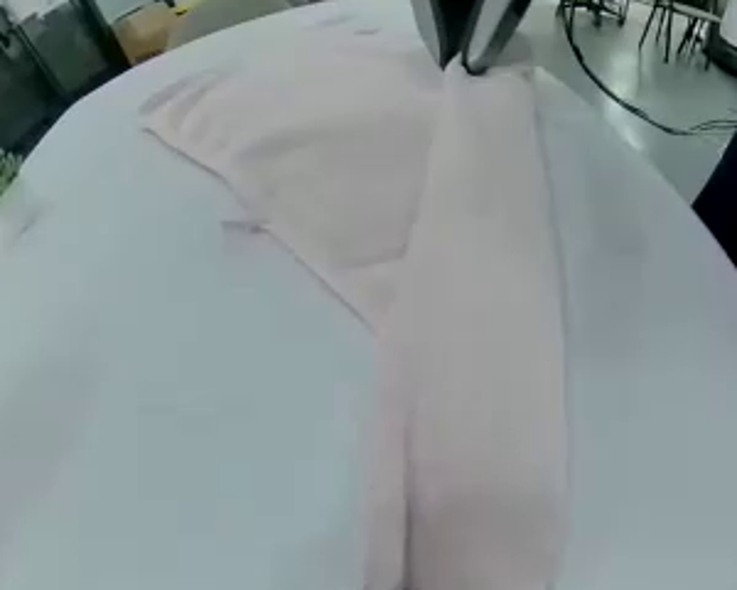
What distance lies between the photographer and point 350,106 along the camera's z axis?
12.39 inches

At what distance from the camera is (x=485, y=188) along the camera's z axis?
208mm

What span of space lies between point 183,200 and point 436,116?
0.19m

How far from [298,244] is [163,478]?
0.14 meters

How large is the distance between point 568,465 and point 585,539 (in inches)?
1.13

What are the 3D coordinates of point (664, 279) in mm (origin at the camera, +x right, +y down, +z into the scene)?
(155, -18, 171)

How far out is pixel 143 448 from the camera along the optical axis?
14.9cm

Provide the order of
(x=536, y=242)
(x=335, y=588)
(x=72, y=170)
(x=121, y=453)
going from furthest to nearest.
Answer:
(x=72, y=170) → (x=536, y=242) → (x=121, y=453) → (x=335, y=588)

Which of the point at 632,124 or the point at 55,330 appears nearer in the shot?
the point at 55,330

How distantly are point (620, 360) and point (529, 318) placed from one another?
46mm

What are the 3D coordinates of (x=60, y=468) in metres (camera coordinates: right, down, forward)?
(-0.167, 0.079, 0.149)

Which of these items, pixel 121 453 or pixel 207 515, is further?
pixel 121 453

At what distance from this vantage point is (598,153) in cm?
24.5

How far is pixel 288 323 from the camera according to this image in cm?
18.0

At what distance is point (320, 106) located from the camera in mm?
324

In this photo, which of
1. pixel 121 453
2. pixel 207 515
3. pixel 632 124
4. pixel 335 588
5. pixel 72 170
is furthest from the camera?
pixel 632 124

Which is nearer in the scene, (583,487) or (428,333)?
(583,487)

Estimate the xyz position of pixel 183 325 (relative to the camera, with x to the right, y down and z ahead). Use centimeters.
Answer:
(-10.0, 1.3, 19.2)

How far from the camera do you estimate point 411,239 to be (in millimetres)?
199

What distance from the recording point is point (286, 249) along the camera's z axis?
0.703ft

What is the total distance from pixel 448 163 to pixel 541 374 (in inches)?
5.58

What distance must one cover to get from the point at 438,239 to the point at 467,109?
142 millimetres

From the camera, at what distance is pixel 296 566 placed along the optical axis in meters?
0.11
